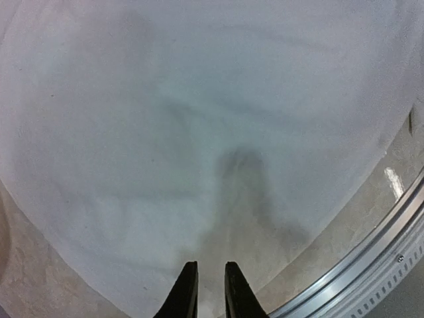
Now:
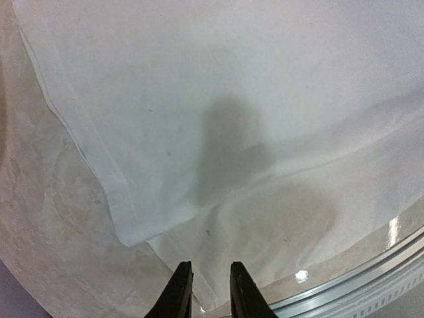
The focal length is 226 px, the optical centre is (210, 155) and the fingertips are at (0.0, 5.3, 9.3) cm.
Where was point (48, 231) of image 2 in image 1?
[53, 298]
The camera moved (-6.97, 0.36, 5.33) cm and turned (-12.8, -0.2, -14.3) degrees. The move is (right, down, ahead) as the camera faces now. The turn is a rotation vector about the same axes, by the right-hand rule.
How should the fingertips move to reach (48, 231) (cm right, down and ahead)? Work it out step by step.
In image 1: (53, 298)
Lens distortion: too large to triangulate
Depth by eye ≈ 17.7 cm
Right of the camera ≈ -16.3 cm
Down from the camera ≈ 7.6 cm
From the fingertips = (right, down, depth) - fingertips = (-16.3, 7.6, 17.7) - (0.0, 5.3, 9.3) = (-16.3, 2.3, 8.4) cm
Between the fingers? no
